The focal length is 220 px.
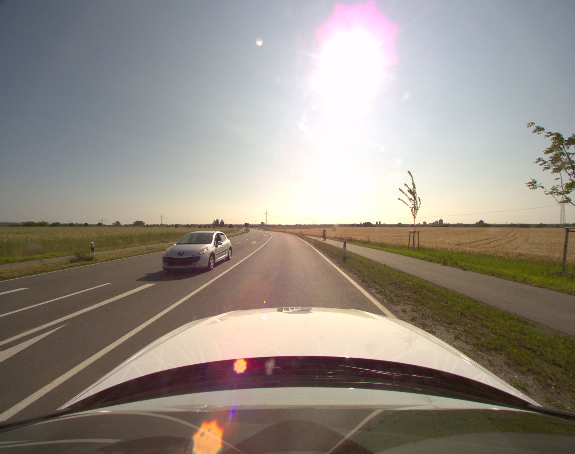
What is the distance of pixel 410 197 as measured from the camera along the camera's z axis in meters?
17.5

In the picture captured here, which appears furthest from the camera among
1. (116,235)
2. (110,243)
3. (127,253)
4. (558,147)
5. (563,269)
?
(116,235)

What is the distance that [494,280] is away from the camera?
7.22 m

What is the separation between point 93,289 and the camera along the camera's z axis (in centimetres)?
562

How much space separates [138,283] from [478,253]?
16.3 metres

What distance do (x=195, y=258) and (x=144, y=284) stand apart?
5.56 ft

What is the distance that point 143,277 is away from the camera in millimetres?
7079

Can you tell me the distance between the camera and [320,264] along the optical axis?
8.77 m

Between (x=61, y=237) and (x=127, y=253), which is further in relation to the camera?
(x=61, y=237)

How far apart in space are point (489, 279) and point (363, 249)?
10.8m

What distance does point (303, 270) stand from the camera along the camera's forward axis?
25.2 feet

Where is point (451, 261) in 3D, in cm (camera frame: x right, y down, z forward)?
(807, 178, 1086)

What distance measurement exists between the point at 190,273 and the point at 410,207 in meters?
16.5

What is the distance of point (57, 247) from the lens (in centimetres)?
1604

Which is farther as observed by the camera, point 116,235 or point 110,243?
point 116,235

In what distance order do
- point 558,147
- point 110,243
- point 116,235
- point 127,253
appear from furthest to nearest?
point 116,235 → point 110,243 → point 127,253 → point 558,147

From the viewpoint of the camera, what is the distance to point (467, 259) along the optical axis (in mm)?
11275

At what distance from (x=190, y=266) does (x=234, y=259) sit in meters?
3.31

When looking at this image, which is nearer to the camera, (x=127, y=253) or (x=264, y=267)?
(x=264, y=267)

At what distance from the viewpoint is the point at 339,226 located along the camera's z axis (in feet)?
36.0

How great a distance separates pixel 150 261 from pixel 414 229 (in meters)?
18.3

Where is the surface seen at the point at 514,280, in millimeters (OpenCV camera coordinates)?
(7487, 1832, 7212)

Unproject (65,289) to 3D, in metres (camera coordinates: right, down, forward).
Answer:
(-6.18, 1.71, 5.87)
